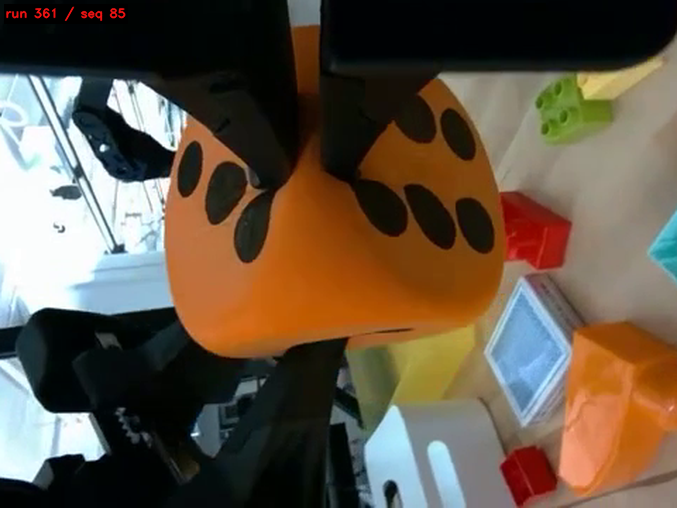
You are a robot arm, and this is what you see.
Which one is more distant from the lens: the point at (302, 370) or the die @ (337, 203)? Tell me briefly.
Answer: The point at (302, 370).
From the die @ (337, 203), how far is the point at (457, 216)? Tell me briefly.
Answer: Around 4.3 centimetres, point to point.
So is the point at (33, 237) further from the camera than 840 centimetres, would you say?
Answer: no
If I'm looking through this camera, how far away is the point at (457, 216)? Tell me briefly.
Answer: 13.2 centimetres from the camera.
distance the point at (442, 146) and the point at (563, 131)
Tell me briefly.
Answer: My estimate is 15.1 centimetres.
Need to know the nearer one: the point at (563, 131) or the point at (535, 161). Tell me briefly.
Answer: The point at (563, 131) is nearer the lens.
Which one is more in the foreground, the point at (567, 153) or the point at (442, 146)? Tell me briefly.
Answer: The point at (442, 146) is closer to the camera.
